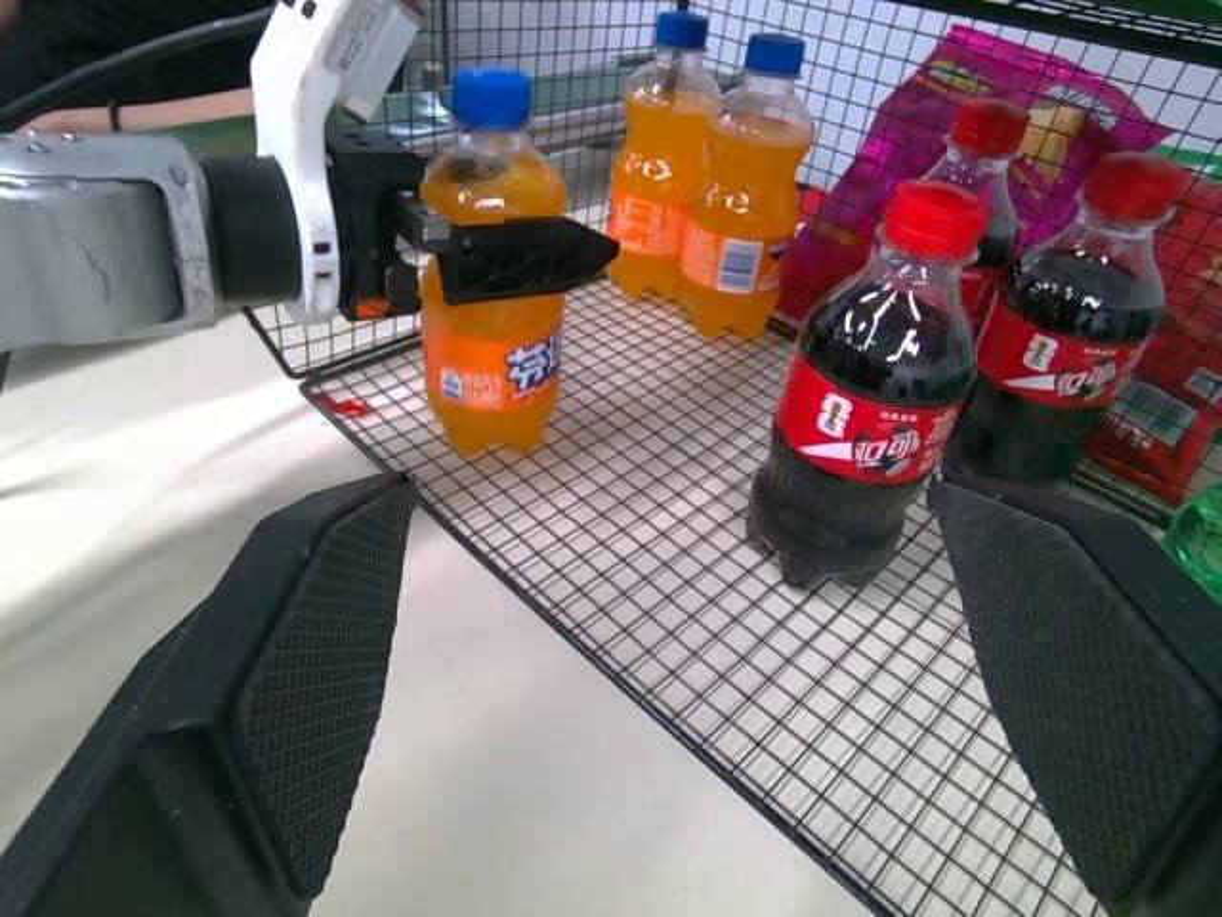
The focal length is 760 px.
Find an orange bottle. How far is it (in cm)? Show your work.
Pixel: (760, 132)
Endpoints: (709, 177), (797, 197)
Apparent size = √((797 − 709)² + (197 − 177)²) = 90 px
Actual size ≈ 5.1 cm
Distance = focal length × actual size / apparent size = 760 × 5.1 / 90 = 43.1 cm
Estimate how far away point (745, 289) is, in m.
0.438
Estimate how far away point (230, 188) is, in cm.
22.7
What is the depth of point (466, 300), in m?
0.270
